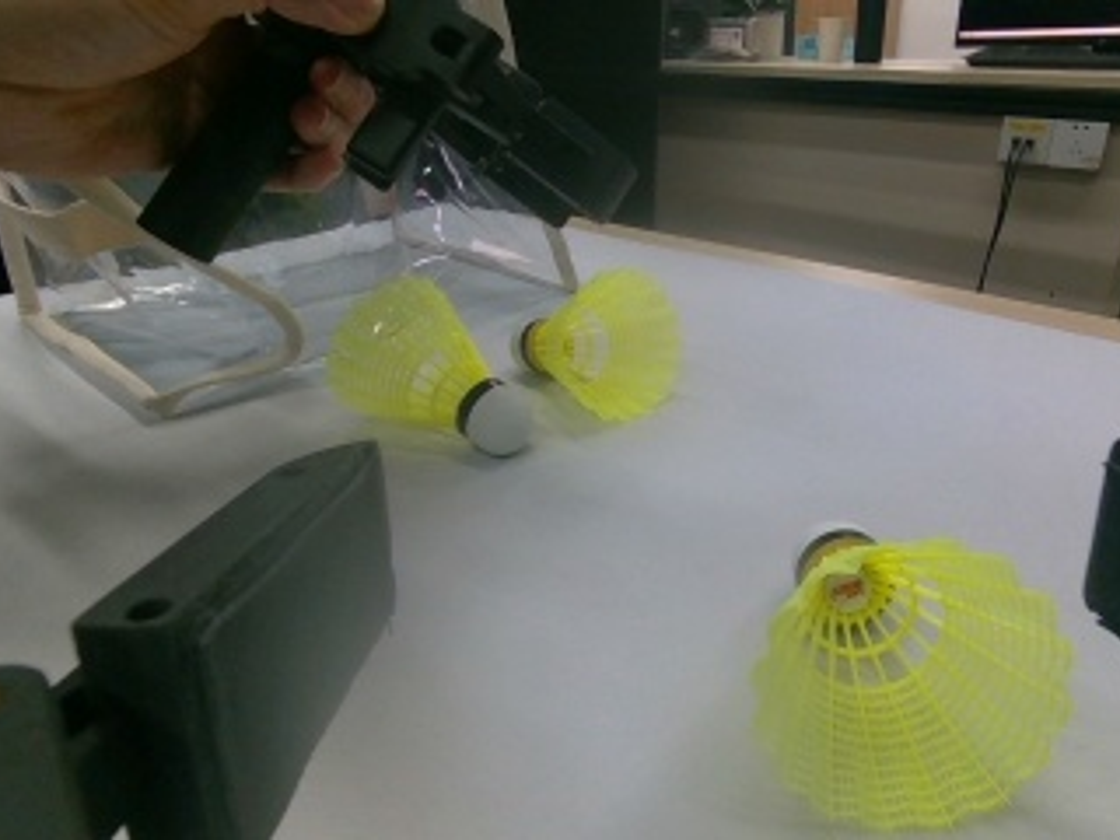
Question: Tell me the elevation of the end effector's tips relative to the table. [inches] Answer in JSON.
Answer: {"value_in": 3.6}

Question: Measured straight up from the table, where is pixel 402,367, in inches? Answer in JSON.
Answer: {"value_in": 1.3}

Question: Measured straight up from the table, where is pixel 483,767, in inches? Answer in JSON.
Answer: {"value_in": 0.0}

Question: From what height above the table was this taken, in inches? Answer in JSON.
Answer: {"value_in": 5.9}

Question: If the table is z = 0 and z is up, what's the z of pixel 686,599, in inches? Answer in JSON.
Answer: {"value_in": 0.0}

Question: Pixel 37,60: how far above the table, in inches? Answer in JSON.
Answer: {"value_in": 5.7}

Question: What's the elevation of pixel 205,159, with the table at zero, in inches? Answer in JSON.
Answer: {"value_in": 4.5}

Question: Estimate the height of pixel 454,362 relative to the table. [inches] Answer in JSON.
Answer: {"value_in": 1.3}

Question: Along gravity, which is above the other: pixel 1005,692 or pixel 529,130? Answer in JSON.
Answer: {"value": "pixel 529,130"}

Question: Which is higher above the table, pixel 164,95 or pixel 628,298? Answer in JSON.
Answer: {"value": "pixel 164,95"}

